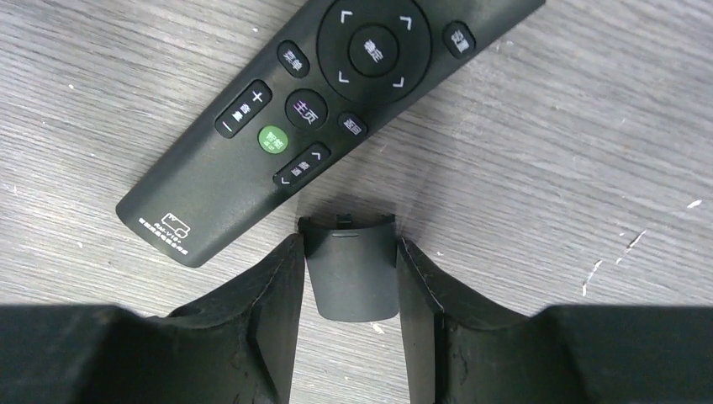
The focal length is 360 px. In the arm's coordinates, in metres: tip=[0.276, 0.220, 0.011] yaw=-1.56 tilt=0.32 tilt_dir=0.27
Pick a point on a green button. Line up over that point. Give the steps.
Green button: at (273, 139)
Spot straight below the gripper: (351, 244)
Offset right in the picture ≈ -0.021 m
Offset up in the picture ≈ 0.051 m
Picture right, in the arm's axes = (cos(yaw), sin(yaw)) = (cos(-1.56), sin(-1.56)) = (0.011, -1.000)
Picture up, in the arm's axes = (-sin(yaw), cos(yaw)) = (1.000, 0.011)
Move = offset right * picture right + offset up * picture up = -0.021 * (0.011, -1.000) + 0.051 * (1.000, 0.011) = (0.051, 0.022) m
Goal = tip + move = (0.276, 0.220) + (0.051, 0.022) = (0.327, 0.242) m
Length of the move = sqrt(0.051^2 + 0.022^2) = 0.056 m
Lined up before the move (within 0.02 m)? 0.056 >= 0.02, so no
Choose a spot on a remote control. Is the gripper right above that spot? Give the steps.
Remote control: at (360, 54)
Spot straight below the gripper: (351, 244)
Offset right in the picture ≈ 0.005 m
Offset up in the picture ≈ 0.077 m
Picture right, in the arm's axes = (cos(yaw), sin(yaw)) = (cos(-1.56), sin(-1.56)) = (0.011, -1.000)
Picture up, in the arm's axes = (-sin(yaw), cos(yaw)) = (1.000, 0.011)
Move = offset right * picture right + offset up * picture up = 0.005 * (0.011, -1.000) + 0.077 * (1.000, 0.011) = (0.077, -0.004) m
Goal = tip + move = (0.276, 0.220) + (0.077, -0.004) = (0.353, 0.216) m
Length of the move = sqrt(0.077^2 + (-0.004)^2) = 0.077 m
Lined up (within 0.02 m)? 0.077 >= 0.02, so no
